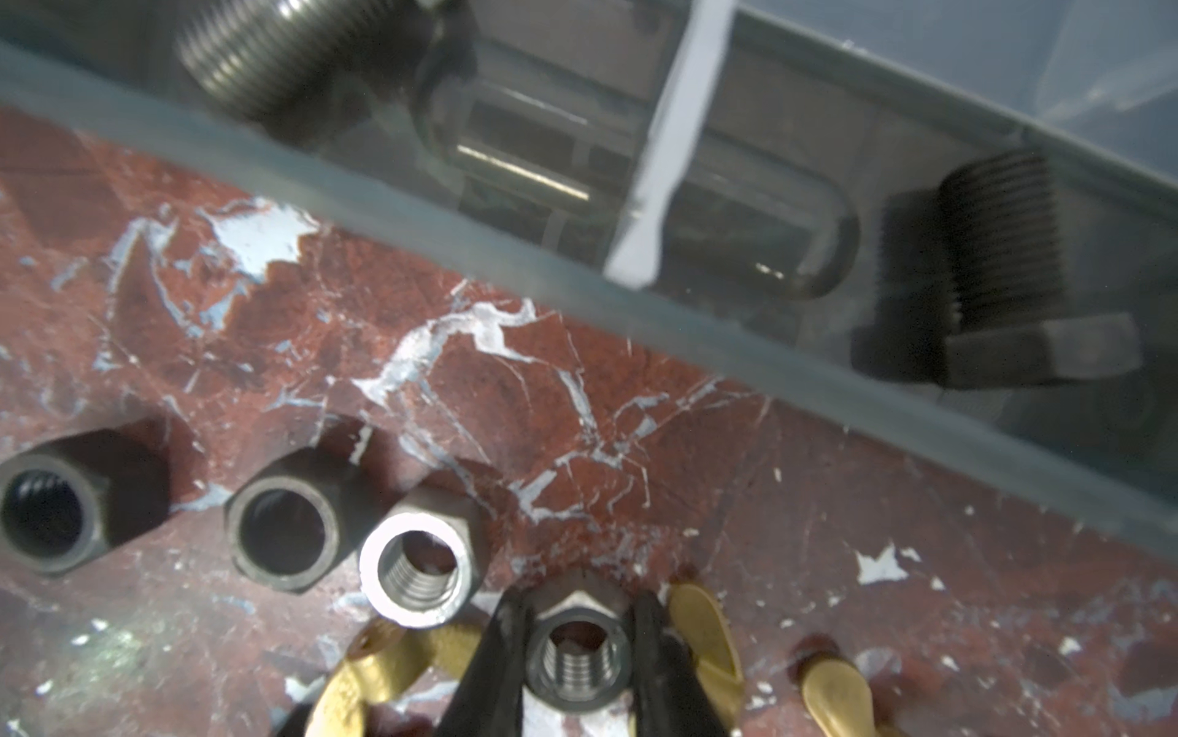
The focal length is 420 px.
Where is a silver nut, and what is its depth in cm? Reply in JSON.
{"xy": [415, 592], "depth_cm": 9.1}
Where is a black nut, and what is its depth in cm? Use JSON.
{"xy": [325, 487], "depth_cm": 8.2}
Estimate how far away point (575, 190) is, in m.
0.088
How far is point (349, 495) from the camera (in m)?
0.086
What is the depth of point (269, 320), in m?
0.092
